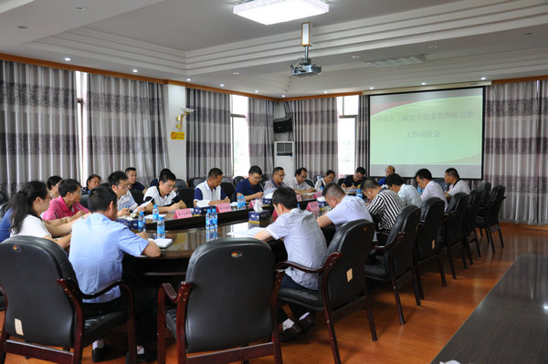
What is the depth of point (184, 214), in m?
5.54
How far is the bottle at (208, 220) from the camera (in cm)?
453.2
